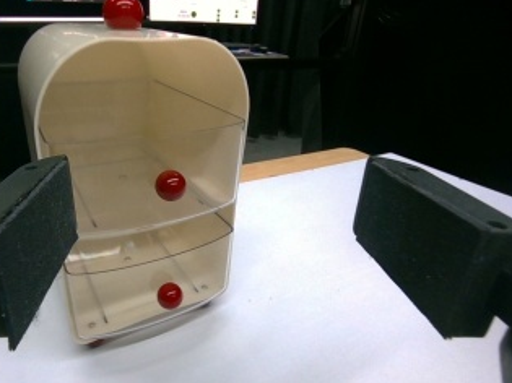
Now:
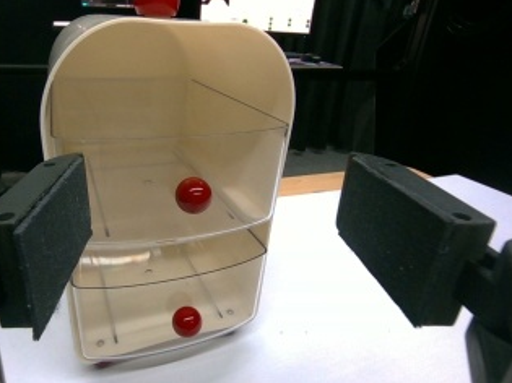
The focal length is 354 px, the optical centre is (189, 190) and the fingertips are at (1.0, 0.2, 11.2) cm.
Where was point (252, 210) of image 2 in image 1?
[218, 195]
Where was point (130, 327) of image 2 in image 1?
[117, 308]
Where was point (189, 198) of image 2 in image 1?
[167, 188]
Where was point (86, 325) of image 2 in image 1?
[78, 309]
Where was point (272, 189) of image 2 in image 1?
[234, 175]
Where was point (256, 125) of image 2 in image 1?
[216, 122]
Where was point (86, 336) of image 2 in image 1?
[79, 319]
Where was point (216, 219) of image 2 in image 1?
[187, 206]
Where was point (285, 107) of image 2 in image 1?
[241, 105]
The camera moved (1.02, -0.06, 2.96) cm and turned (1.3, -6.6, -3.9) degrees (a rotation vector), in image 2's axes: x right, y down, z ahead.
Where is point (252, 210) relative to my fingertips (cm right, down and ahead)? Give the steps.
In image 1: (218, 195)
Lens distortion: small
Without the rotation = (218, 195) rotated by (-1.3, 6.6, 3.9) degrees = (259, 207)
Shift in x = 259 - 252 = 7 px, too small to triangulate
Depth ≈ 21.9 cm
Right of the camera = (x - centre x) × depth / focal length = (252 - 189) × 21.9 / 354 = 3.9 cm
Down from the camera = (y - centre y) × depth / focal length = (210 - 190) × 21.9 / 354 = 1.2 cm
Offset = (right, down, depth) - fingertips = (3.9, 1.2, 21.9) - (1.0, 0.2, 11.2) = (2.9, 1.0, 10.7) cm
Between the fingers? no
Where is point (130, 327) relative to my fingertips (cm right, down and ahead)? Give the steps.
In image 1: (117, 308)
Lens distortion: small
Without the rotation = (117, 308) rotated by (-1.3, 6.6, 3.9) degrees = (150, 311)
Shift in x = 150 - 130 = 20 px
Pixels from centre = 150 - 189 = -39 px
Depth = (focal length × move right - pixels from centre × move ahead) / shift = (354 × 1.02 - (-39) × 2.96) / 20 = (361.08 - (-115.44)) / 20 = 476.52 / 20 = 23.8 cm
Right of the camera = (x - centre x) × depth / focal length = (130 - 189) × 23.8 / 354 = -4.0 cm
Down from the camera = (y - centre y) × depth / focal length = (327 - 190) × 23.8 / 354 = 9.2 cm
Offset = (right, down, depth) - fingertips = (-4.0, 9.2, 23.8) - (1.0, 0.2, 11.2) = (-5.0, 9.0, 12.6) cm
Between the fingers? no
